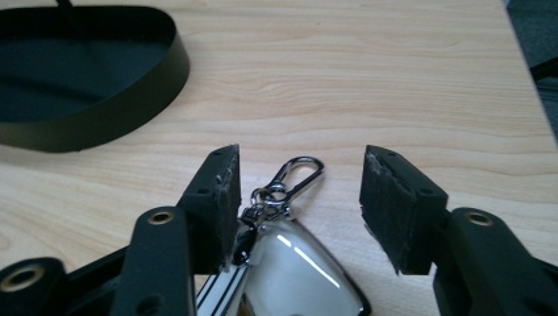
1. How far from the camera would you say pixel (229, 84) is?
22.4 cm
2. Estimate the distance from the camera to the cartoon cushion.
I don't see any cartoon cushion in this image.
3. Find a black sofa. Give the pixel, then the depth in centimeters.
This image doesn't seem to have a black sofa in it.
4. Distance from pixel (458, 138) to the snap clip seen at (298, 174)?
9.5 cm
